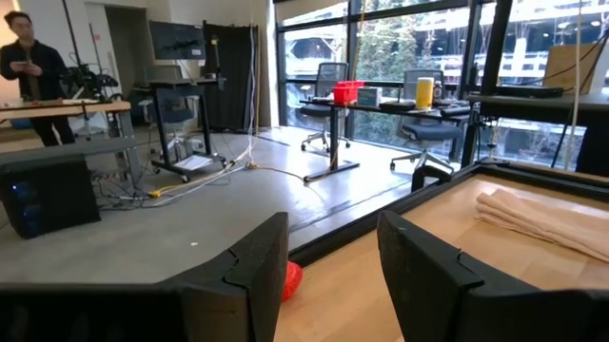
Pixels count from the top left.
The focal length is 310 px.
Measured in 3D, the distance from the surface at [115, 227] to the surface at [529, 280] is 2.48 meters.
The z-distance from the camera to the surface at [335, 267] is 0.40 meters.
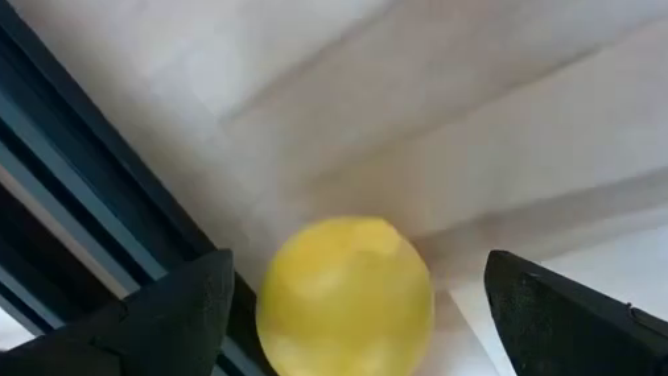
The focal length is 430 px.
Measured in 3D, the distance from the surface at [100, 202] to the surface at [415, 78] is 0.08 meters.
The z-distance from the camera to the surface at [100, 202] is 0.10 meters.
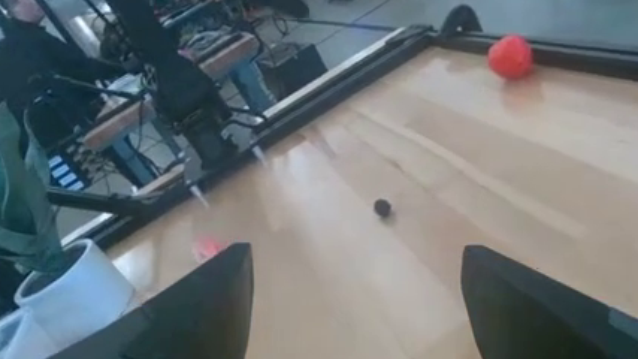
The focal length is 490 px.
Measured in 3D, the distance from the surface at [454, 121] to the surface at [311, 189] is 0.17 meters.
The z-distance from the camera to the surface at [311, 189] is 0.55 meters.
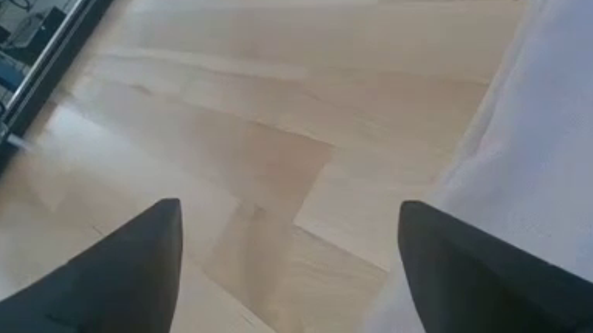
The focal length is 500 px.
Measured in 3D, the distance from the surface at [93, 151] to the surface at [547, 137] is 0.40 meters.
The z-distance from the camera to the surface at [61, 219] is 0.44 meters.
